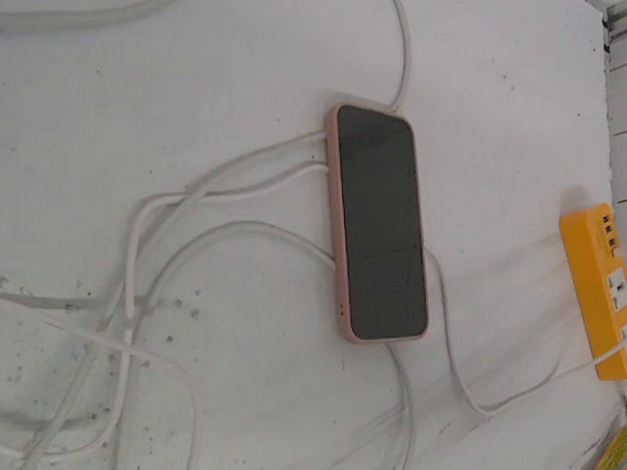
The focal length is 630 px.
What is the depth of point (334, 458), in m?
0.39
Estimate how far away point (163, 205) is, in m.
0.33
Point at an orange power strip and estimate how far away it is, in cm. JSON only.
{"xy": [590, 234], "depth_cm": 58.2}
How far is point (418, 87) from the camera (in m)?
0.49
